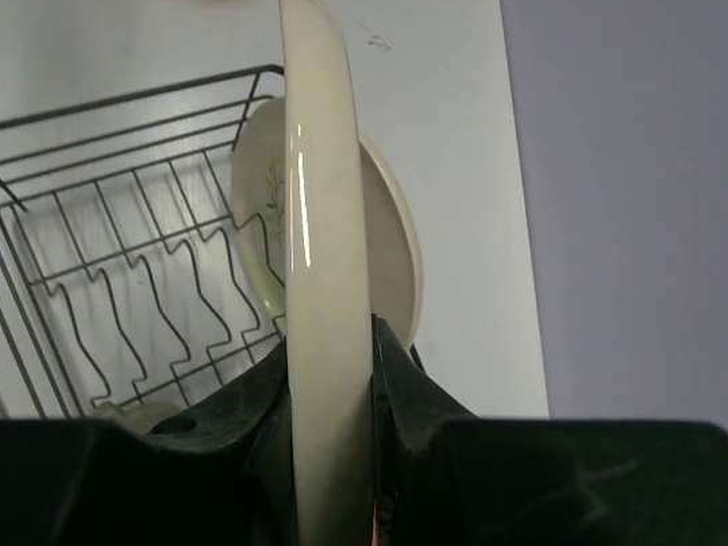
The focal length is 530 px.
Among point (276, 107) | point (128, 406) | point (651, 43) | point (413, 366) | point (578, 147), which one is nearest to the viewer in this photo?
point (413, 366)

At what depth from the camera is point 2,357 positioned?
1.297 feet

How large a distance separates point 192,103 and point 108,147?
8.4cm

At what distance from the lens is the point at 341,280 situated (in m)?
0.100

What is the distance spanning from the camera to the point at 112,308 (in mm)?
428

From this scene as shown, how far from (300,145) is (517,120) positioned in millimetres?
581

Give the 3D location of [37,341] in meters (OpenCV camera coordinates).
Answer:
(-0.249, 0.052, 0.403)

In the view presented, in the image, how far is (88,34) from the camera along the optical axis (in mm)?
449

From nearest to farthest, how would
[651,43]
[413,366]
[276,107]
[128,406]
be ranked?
[413,366] → [276,107] → [128,406] → [651,43]

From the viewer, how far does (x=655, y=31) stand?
1.490ft

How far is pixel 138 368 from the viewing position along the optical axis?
0.430 m

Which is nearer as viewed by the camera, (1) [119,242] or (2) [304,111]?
(2) [304,111]

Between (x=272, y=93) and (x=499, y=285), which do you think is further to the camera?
(x=499, y=285)

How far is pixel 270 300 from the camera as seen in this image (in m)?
0.471

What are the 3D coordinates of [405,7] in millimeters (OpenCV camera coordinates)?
(47, -298, 589)

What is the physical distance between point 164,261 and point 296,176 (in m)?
0.381

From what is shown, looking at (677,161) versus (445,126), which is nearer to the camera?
(677,161)

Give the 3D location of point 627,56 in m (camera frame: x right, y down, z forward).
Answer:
(0.242, -0.200, 0.482)

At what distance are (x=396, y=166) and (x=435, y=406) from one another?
0.491 metres

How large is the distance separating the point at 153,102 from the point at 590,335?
0.471 metres

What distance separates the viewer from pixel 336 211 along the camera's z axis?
0.101 metres

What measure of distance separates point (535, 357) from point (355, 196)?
1.775 ft

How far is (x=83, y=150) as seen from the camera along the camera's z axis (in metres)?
0.436
